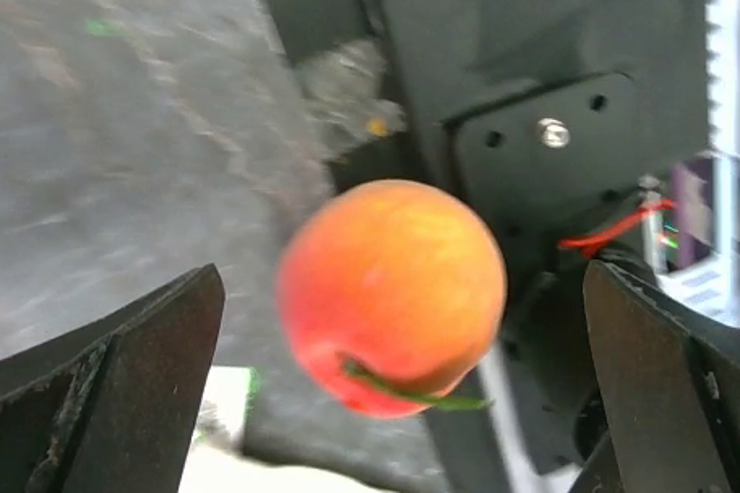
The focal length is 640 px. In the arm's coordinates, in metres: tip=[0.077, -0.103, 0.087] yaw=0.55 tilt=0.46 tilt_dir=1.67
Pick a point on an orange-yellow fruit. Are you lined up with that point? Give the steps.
Orange-yellow fruit: pixel (390, 281)
Going straight down, the gripper lands at: (372, 197)
Offset right in the image ≈ 0.001 m
Offset up in the image ≈ -0.014 m
Image right, in the arm's axes = (cos(yaw), sin(yaw)) = (cos(0.55), sin(0.55)) = (0.853, 0.523)
Image up, in the arm's axes = (-sin(yaw), cos(yaw)) = (-0.523, 0.853)
Move = offset right × image right + offset up × image up = 0.001 × (0.853, 0.523) + (-0.014) × (-0.523, 0.853) = (0.008, -0.011) m
Target = tip + move = (0.077, -0.103) + (0.008, -0.011) = (0.085, -0.114) m
Distance to move = √(0.008² + (-0.011)²) = 0.014 m
Lined up (within 0.02 m)? 0.014 < 0.02, so yes
